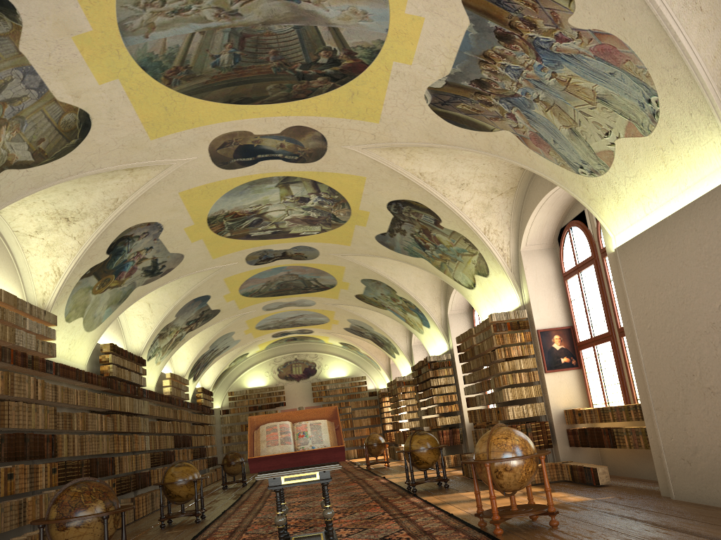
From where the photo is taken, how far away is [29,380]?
1188cm

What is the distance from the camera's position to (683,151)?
815cm

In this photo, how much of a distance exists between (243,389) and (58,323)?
2482cm

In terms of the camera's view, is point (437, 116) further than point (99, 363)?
No

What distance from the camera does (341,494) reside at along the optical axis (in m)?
16.4

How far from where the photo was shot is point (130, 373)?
750 inches

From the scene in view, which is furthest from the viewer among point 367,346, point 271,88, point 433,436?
point 367,346

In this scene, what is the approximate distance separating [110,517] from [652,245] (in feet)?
27.9

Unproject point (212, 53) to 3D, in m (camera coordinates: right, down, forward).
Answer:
(-2.27, -3.51, 9.58)

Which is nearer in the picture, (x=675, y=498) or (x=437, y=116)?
(x=675, y=498)

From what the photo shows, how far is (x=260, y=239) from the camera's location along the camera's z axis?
61.1ft

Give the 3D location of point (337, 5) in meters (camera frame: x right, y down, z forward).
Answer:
(-0.32, -3.90, 8.76)

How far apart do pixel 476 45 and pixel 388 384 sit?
25.0 m

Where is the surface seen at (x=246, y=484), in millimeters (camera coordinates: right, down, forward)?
(-4684, 8266, 25557)

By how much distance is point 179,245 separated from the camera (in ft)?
54.7

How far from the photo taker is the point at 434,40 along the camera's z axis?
30.2 feet

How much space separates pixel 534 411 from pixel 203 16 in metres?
10.4

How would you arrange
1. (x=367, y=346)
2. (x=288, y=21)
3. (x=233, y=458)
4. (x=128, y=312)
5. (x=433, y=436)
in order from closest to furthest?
1. (x=288, y=21)
2. (x=433, y=436)
3. (x=128, y=312)
4. (x=233, y=458)
5. (x=367, y=346)

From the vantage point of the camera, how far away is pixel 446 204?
14.3 metres

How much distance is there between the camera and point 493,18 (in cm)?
844

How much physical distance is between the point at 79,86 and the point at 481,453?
791 centimetres

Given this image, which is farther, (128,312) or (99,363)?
(128,312)

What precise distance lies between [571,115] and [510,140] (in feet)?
5.13
